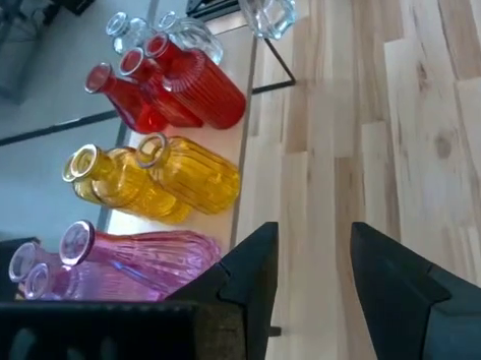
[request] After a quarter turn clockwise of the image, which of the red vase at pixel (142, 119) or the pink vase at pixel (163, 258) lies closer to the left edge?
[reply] the pink vase
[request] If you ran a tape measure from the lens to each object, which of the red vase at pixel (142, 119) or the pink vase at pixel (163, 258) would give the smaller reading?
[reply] the pink vase
